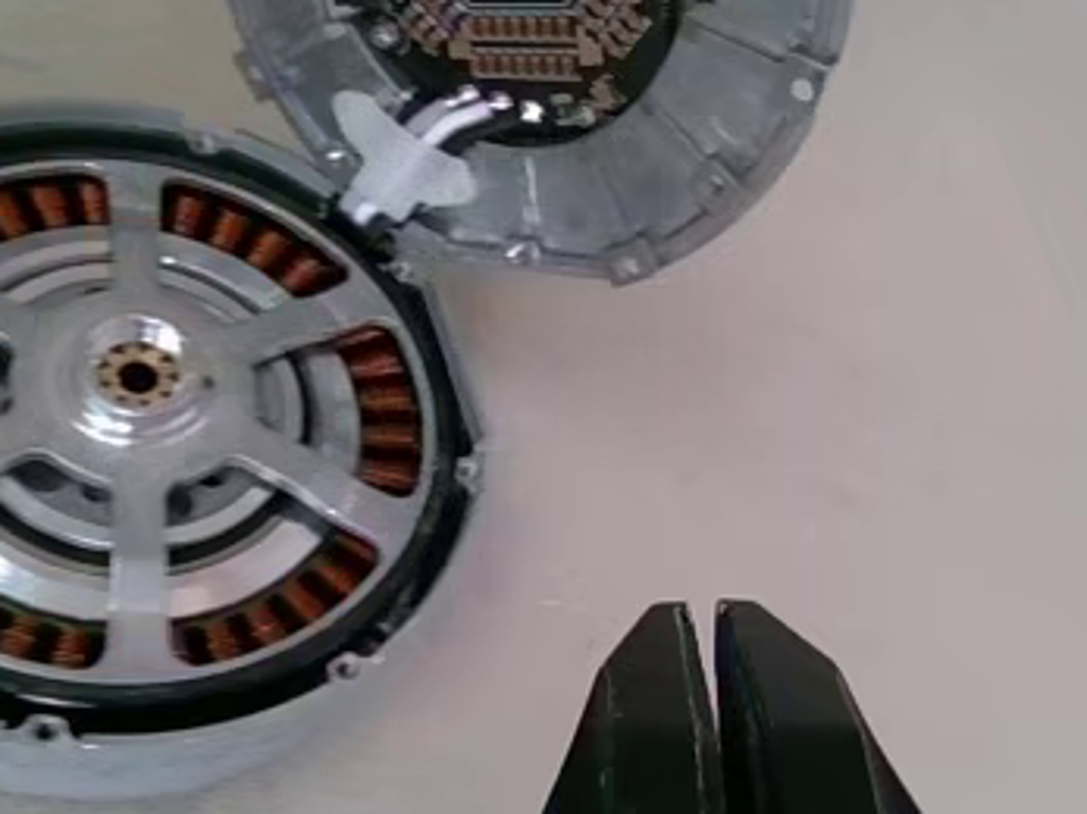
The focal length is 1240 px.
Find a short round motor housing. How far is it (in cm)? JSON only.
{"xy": [101, 436], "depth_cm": 14.5}
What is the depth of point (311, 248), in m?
0.173
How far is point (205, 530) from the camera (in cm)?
14.8
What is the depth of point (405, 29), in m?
0.158
